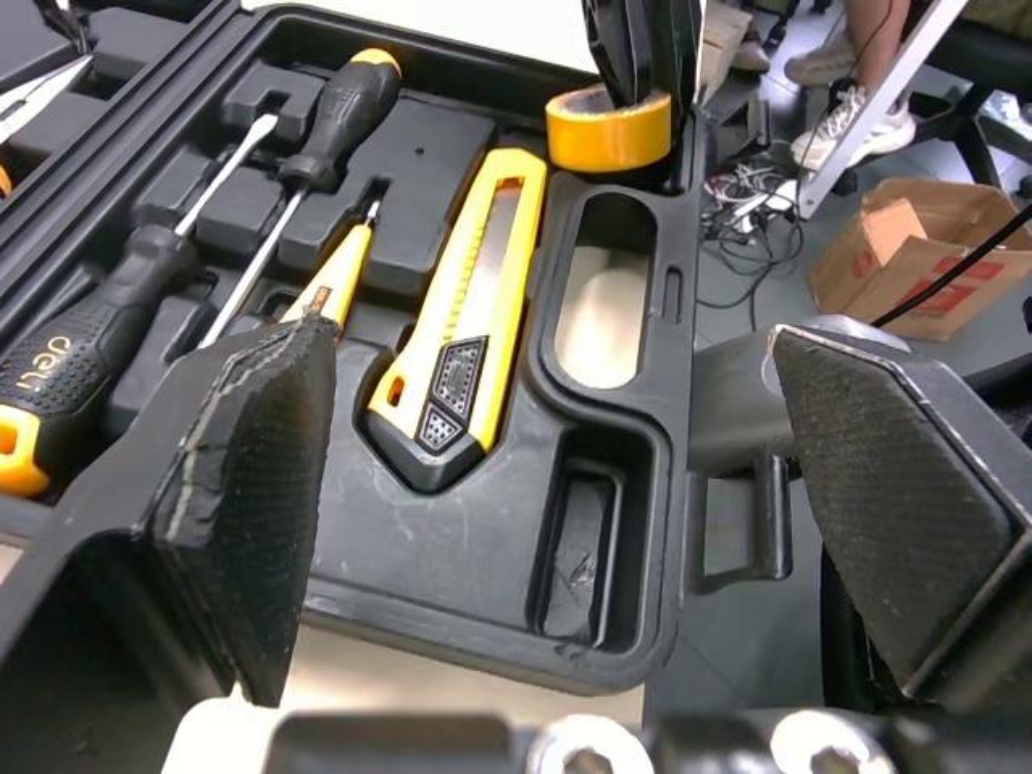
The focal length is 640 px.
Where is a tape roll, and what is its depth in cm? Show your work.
Pixel: (597, 136)
Endpoints: (547, 128), (671, 128)
Span in the image = 671 - 547 = 124 px
Physical span: about 4.3 cm
Depth = focal length * physical span / span in the image = 640 * 4.3 / 124 = 22.2 cm
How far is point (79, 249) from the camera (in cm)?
18.8
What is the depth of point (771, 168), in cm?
133.9
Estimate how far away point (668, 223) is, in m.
0.213
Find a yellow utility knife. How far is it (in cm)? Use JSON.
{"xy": [436, 407], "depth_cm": 17.6}
